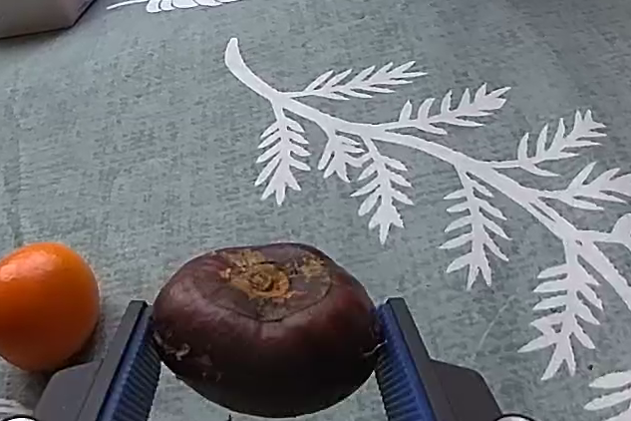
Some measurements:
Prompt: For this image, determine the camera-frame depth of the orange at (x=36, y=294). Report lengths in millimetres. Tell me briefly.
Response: It's roughly 173 mm from the lens.

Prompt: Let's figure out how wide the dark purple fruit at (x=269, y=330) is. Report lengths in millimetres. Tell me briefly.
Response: 40 mm

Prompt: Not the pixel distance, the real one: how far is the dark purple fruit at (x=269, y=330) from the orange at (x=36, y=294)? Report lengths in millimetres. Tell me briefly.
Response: Looks like 99 mm.

